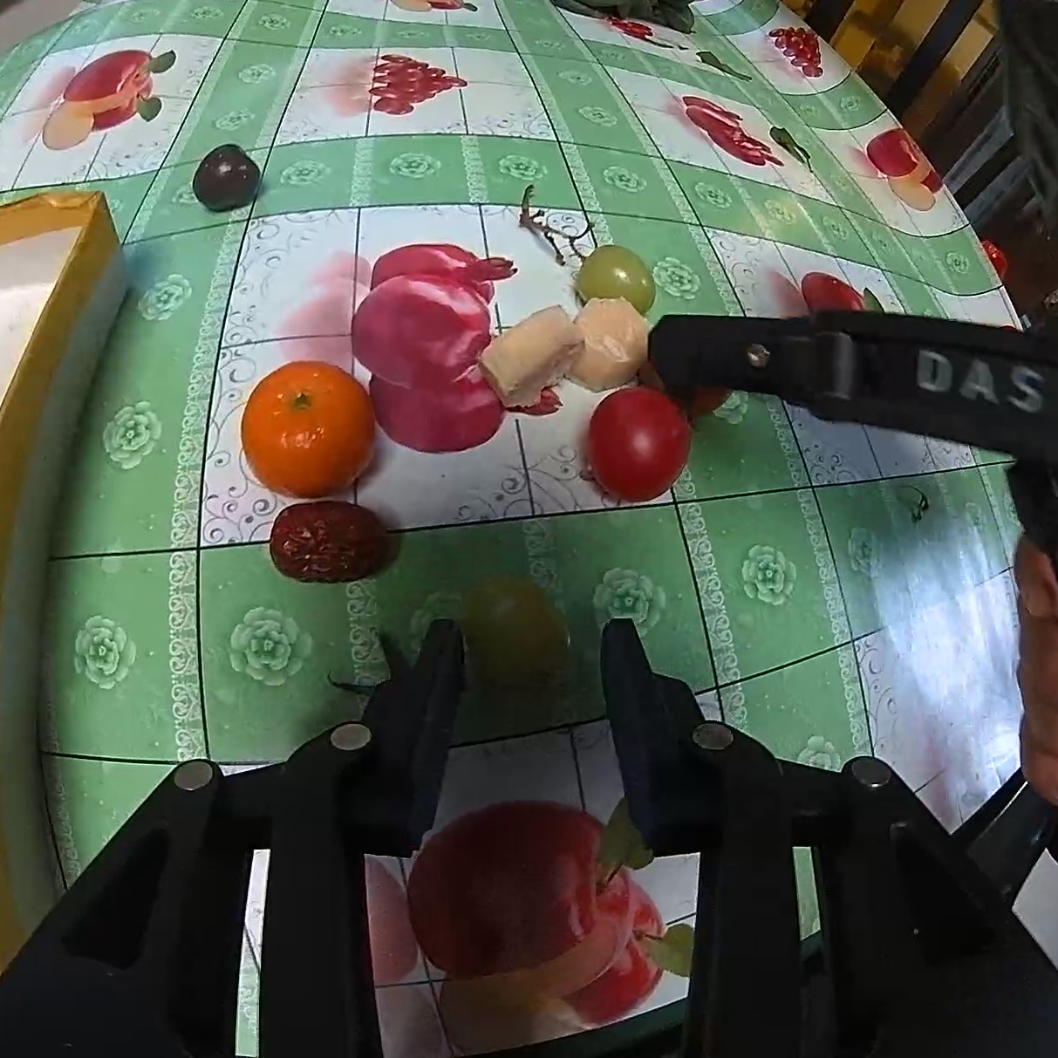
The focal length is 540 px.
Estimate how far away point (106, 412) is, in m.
0.134
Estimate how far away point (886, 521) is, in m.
0.185
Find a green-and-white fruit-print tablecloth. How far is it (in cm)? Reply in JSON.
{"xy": [767, 570], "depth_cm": 16.3}
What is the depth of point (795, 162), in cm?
29.8
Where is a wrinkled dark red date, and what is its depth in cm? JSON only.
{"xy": [324, 542], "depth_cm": 12.1}
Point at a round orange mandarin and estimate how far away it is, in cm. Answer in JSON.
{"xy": [306, 428], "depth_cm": 11.9}
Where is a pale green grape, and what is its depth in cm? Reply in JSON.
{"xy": [515, 627], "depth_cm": 11.7}
